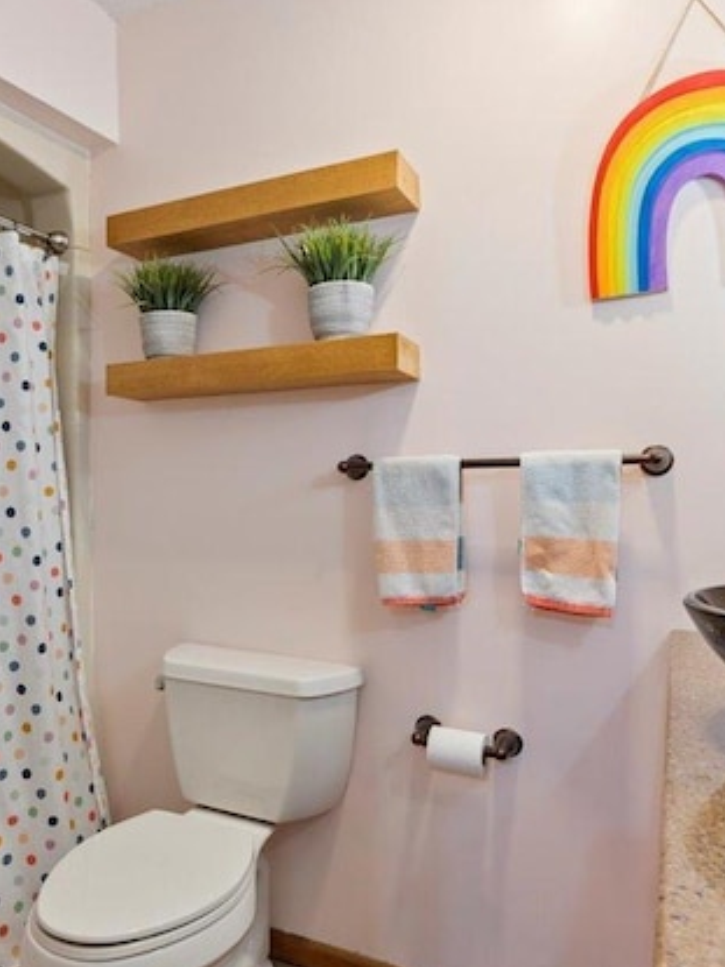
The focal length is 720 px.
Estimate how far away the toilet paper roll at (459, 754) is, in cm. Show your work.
Opposite edges: (424, 749), (485, 749)
Actual size ≈ 12.6 cm
Apparent size = 485 - 424 = 61 px
Distance = focal length · actual size / apparent size = 720 · 12.6 / 61 = 148.7 cm
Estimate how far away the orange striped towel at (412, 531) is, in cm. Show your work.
Opposite edges: (416, 457), (421, 607)
Actual size ≈ 32.1 cm
Apparent size = √((421 - 416)² + (607 - 457)²) = 150 px
Distance = focal length · actual size / apparent size = 720 · 32.1 / 150 = 154.1 cm
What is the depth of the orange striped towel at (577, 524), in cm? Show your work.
Opposite edges: (571, 451), (571, 615)
Actual size ≈ 31.5 cm
Apparent size = 615 - 451 = 164 px
Distance = focal length · actual size / apparent size = 720 · 31.5 / 164 = 138.3 cm
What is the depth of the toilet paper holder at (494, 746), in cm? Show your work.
Opposite edges: (412, 729), (523, 747)
Actual size ≈ 23.5 cm
Apparent size = √((523 - 412)² + (747 - 729)²) = 112 px
Distance = focal length · actual size / apparent size = 720 · 23.5 / 112 = 151.1 cm
